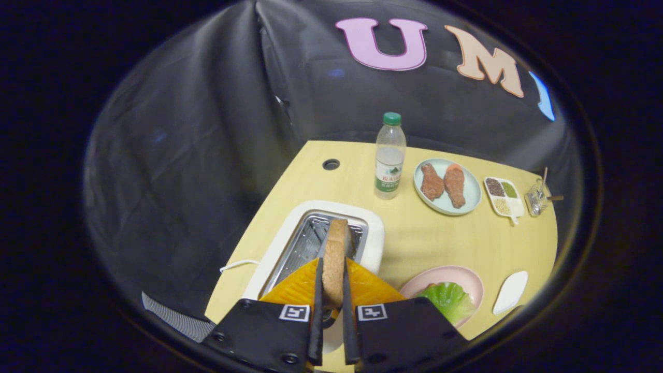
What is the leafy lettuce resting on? The lettuce is resting on a pink plate.
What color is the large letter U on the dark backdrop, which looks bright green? Purple
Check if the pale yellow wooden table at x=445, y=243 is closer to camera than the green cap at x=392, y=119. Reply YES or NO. NO
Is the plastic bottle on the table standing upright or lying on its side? Standing upright
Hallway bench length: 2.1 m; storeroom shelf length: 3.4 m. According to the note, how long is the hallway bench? 2.1 m
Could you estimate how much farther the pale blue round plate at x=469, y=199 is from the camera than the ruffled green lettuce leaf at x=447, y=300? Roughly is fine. 0.16 metres
